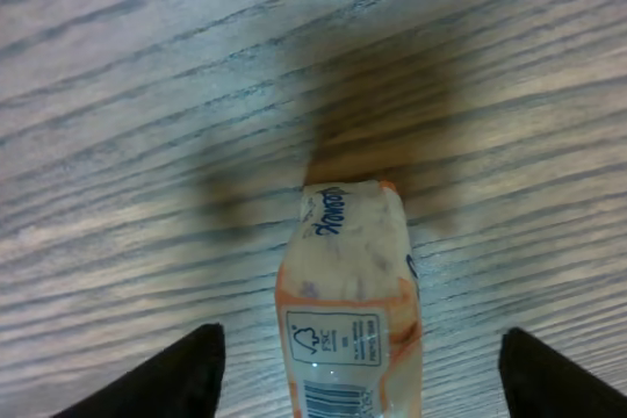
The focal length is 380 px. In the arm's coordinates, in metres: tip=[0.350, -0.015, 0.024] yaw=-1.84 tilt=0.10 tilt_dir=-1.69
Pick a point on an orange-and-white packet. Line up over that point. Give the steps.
Orange-and-white packet: pixel (350, 303)
Going straight down, the gripper lands at: (355, 277)
Offset right in the picture ≈ -0.004 m
Offset up in the picture ≈ 0.025 m (measured parallel to the ground, though from here the point appears below the landing spot)
Picture right, in the arm's axes = (cos(yaw), sin(yaw)) = (cos(-1.84), sin(-1.84)) = (-0.266, -0.964)
Picture up, in the arm's axes = (-sin(yaw), cos(yaw)) = (0.964, -0.266)
Move = offset right · picture right + offset up · picture up = -0.004 · (-0.266, -0.964) + 0.025 · (0.964, -0.266) = (0.025, -0.003) m
New position = tip + move = (0.350, -0.015) + (0.025, -0.003) = (0.375, -0.018) m
Distance to move = √(0.025² + (-0.003)²) = 0.025 m
Lined up before the move (within 0.02 m)? 0.025 ≥ 0.02, so no
